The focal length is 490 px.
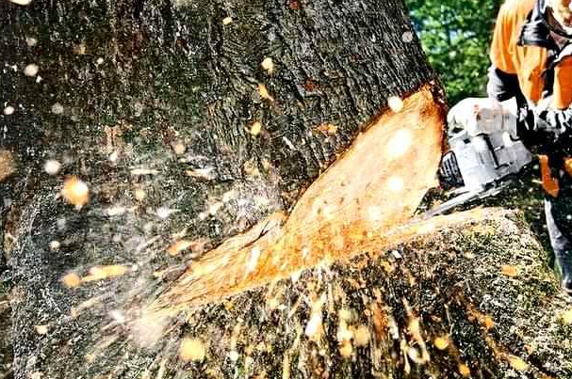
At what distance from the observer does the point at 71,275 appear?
1.31m

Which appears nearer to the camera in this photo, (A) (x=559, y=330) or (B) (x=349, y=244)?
(A) (x=559, y=330)

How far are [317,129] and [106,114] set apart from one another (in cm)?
57

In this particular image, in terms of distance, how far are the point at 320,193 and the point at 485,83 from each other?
21.1 ft

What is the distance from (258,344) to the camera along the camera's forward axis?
108cm

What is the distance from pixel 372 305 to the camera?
3.46 ft

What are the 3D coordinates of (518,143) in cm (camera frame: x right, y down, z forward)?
(107, -21, 215)

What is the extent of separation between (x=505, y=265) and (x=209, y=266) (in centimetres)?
70

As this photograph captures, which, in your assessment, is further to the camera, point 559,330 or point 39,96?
point 39,96

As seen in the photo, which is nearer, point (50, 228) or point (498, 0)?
point (50, 228)

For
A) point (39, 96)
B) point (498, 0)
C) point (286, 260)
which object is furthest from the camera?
point (498, 0)

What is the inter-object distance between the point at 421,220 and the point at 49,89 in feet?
3.51

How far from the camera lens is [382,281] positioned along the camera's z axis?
107 cm

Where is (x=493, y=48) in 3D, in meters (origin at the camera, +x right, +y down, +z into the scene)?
(1.11, -0.75, 2.48)

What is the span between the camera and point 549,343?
0.96 metres

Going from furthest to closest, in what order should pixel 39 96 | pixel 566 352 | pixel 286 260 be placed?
pixel 39 96 > pixel 286 260 > pixel 566 352

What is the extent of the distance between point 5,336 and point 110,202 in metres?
0.85

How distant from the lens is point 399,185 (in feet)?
4.29

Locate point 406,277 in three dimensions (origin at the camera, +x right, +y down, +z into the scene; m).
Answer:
(0.26, 0.19, 1.06)

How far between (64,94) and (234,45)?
0.50 metres

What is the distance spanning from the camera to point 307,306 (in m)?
1.07

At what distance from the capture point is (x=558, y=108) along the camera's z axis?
2209mm

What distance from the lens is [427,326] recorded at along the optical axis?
3.35 feet
